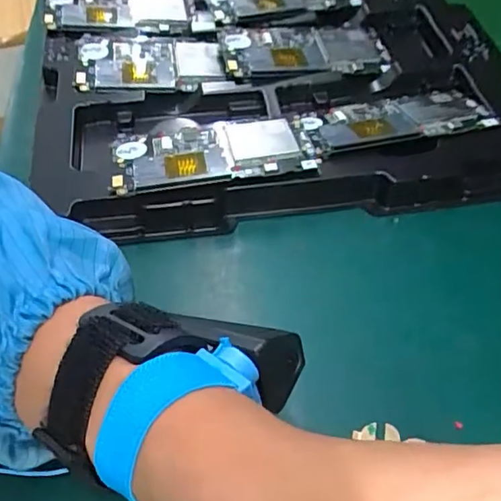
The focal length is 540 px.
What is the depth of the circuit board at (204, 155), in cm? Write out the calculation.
Opposite edges: (114, 163), (310, 141)
Physical size ≈ 12.3 cm
Size in pixels = √((310 - 114)² + (163 - 141)²) = 197 px
Depth = focal length · physical size / size in pixels = 540 · 12.3 / 197 = 33.7 cm
